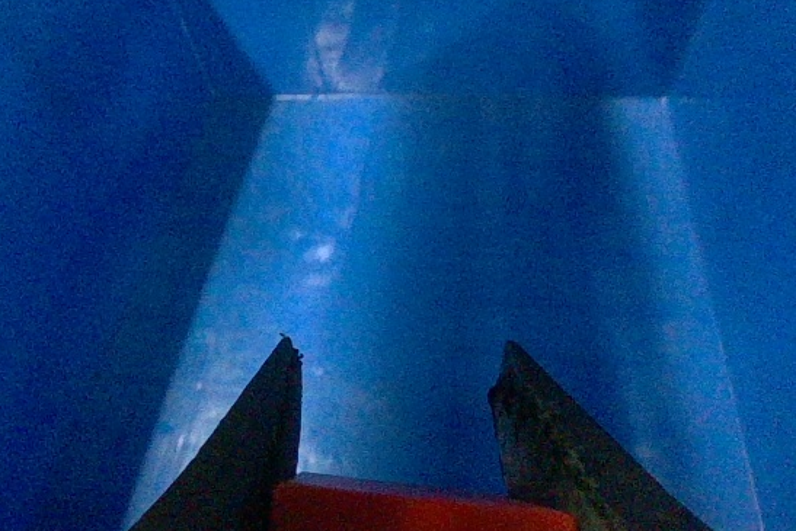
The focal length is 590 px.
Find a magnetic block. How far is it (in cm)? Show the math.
Pixel: (425, 522)
Edge pixels: (272, 520), (575, 520)
Size in the image = 575 − 272 = 303 px
Real size ≈ 3.5 cm
Distance = focal length × real size / size in the image = 590 × 3.5 / 303 = 6.8 cm
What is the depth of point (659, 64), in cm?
34.6
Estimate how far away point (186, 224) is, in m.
0.37
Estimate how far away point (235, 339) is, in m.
0.31
